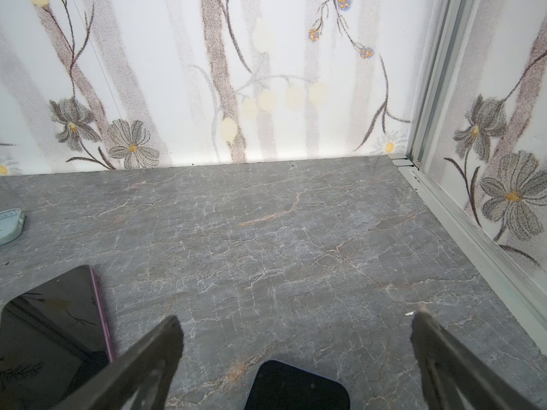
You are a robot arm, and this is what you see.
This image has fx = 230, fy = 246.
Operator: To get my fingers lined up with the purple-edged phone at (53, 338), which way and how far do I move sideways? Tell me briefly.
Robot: About 207 mm left.
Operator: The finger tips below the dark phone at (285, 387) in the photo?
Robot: No.
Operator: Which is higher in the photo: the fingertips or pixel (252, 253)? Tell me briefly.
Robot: In the photo, pixel (252, 253) appears higher than the fingertips.
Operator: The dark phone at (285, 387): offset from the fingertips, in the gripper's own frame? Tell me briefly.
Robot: It's 6 mm left, 102 mm down and 29 mm forward.
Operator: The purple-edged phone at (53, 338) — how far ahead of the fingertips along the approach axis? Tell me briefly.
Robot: Around 68 mm to go.
